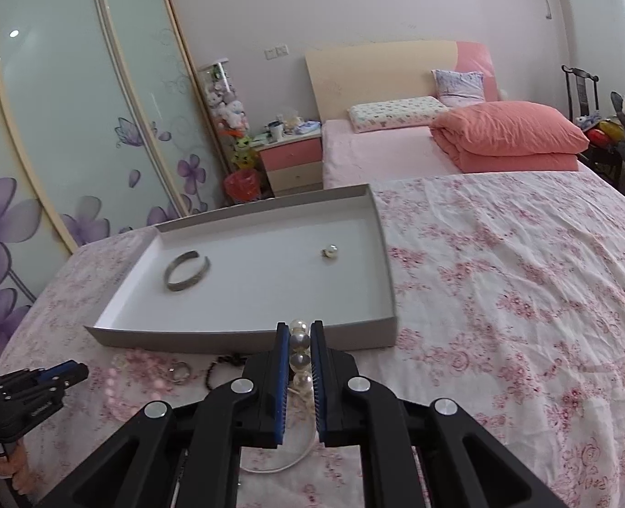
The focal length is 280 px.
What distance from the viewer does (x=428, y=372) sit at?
170mm

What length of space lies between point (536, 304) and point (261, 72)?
2233mm

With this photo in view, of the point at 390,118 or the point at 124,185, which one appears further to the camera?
the point at 390,118

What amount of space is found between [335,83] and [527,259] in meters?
1.996

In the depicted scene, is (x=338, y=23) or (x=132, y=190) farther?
(x=338, y=23)

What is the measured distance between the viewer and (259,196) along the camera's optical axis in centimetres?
204.9

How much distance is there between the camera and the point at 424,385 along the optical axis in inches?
6.41

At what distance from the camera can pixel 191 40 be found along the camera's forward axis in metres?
1.596

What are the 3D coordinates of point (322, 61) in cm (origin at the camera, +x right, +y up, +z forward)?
(8.5, 138.7, 169.3)

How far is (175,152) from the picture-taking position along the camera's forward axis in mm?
1560

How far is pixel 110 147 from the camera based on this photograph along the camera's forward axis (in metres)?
1.040

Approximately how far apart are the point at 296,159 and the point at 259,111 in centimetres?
55.8

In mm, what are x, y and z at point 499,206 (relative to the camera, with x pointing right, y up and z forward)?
(236, 60, 294)

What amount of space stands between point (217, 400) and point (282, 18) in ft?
7.570

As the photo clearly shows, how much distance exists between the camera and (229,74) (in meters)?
1.775

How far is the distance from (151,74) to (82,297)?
1.653 meters

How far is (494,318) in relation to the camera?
0.184 metres

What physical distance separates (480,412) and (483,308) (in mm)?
88

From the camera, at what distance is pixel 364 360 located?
19.0 cm

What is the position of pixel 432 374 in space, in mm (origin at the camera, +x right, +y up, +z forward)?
(82, -81, 167)

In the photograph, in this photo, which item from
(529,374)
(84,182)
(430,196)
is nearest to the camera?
(529,374)

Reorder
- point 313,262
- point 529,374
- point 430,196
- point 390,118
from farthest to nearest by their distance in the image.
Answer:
1. point 390,118
2. point 430,196
3. point 313,262
4. point 529,374

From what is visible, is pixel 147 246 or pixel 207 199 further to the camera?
pixel 207 199
